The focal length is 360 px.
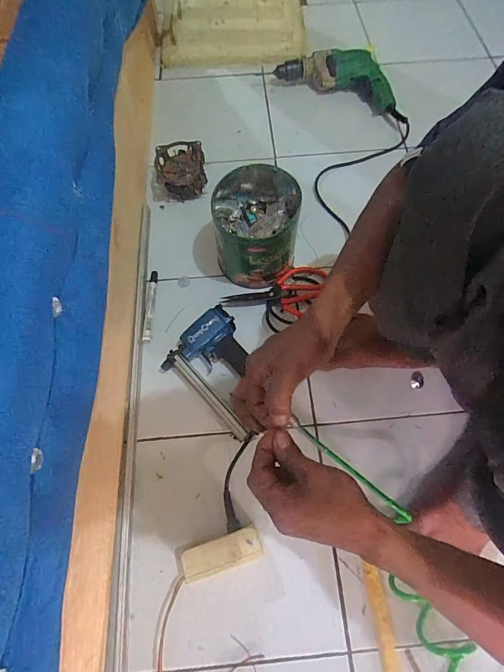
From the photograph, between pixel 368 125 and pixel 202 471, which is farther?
pixel 368 125

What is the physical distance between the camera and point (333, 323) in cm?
37.7

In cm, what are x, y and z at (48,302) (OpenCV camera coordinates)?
(-21.0, -3.5, 37.5)

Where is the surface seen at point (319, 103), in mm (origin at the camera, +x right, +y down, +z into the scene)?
(157, -540, 848)

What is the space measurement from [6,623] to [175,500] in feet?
0.96

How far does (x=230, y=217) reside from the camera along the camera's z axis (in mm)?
679

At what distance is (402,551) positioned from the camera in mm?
300

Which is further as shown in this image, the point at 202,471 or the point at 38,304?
the point at 202,471

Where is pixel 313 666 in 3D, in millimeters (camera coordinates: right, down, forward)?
(80, 430, 474)

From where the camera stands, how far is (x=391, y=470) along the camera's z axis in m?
0.56

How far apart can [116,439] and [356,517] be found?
384 mm

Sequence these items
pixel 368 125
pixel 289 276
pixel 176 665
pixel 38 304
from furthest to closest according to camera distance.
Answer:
1. pixel 368 125
2. pixel 289 276
3. pixel 176 665
4. pixel 38 304

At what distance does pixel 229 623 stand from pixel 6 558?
13.50 inches

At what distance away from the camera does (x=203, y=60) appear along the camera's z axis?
34.95 inches

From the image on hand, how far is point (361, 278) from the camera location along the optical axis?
0.38 metres

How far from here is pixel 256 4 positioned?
0.84 metres

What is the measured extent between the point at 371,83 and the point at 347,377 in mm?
668

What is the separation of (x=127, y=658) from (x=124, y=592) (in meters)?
0.07

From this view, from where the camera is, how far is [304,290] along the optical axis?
2.173 feet

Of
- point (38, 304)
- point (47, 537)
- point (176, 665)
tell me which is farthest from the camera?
point (176, 665)

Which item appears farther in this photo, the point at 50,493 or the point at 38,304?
the point at 38,304

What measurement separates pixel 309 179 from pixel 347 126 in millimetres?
183

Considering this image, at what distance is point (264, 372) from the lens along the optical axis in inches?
14.45
